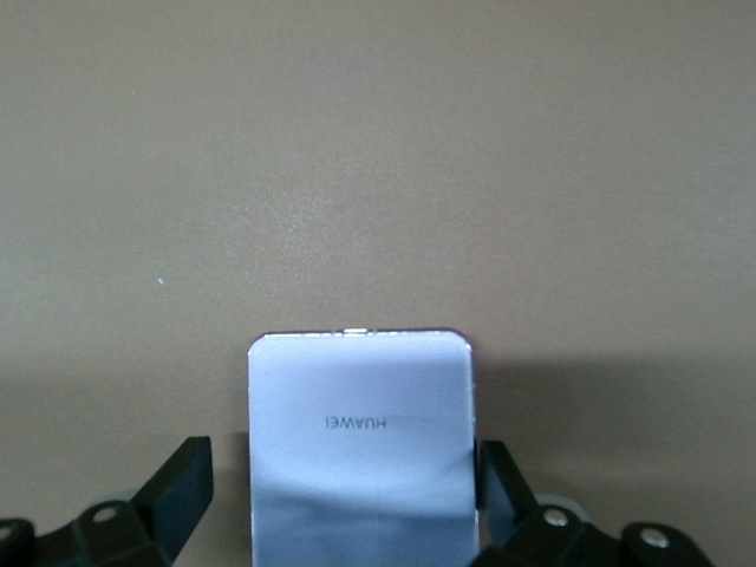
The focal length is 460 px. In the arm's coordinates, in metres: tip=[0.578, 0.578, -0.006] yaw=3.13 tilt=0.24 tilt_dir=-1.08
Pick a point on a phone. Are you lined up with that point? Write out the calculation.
Phone: pixel (360, 438)
Where the gripper would land: (350, 451)
Gap right in the image ≈ 0.007 m
Gap up in the image ≈ 0.009 m
Image right, in the arm's axes = (cos(yaw), sin(yaw)) = (cos(3.13), sin(3.13)) = (-1.000, 0.012)
Image up, in the arm's axes = (-sin(yaw), cos(yaw)) = (-0.012, -1.000)
Move = gap right * image right + gap up * image up = 0.007 * (-1.000, 0.012) + 0.009 * (-0.012, -1.000) = (-0.007, -0.009) m
Goal = tip + move = (0.578, 0.578) + (-0.007, -0.009) = (0.571, 0.569) m
Distance to move = sqrt((-0.007)^2 + (-0.009)^2) = 0.011 m
Lined up (within 0.02 m)? 0.011 < 0.02, so yes
